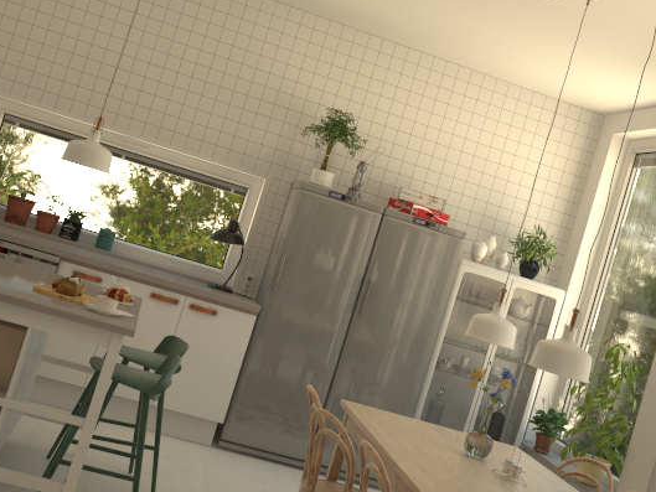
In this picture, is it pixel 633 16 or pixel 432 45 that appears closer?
pixel 633 16

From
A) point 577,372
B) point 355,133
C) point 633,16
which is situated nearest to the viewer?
point 577,372

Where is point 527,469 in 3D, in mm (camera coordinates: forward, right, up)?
(4674, 849, -947)

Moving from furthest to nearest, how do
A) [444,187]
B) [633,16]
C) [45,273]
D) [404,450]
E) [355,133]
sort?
1. [444,187]
2. [355,133]
3. [45,273]
4. [633,16]
5. [404,450]

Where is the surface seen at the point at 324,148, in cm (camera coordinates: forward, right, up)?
(754, -2, 67)

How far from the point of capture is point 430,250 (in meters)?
7.15

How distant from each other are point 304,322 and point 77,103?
2069 millimetres

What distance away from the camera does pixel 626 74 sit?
6.37 metres

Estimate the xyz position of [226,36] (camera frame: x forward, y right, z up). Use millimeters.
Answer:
(7414, -682, 1411)

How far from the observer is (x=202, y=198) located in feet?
25.0

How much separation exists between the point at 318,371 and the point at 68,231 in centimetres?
187

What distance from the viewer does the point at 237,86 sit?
7.44 metres

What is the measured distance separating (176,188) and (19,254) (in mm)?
1261

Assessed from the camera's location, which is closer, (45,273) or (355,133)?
(45,273)

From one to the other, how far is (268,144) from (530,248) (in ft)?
6.30

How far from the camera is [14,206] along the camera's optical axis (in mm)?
7258

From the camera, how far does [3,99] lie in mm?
7370

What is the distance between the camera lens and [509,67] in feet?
23.7

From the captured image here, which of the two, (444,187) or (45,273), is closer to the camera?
(45,273)

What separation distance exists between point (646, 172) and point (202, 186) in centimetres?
303

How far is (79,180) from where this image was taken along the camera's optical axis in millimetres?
7499

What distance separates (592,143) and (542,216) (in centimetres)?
65

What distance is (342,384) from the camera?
711 cm
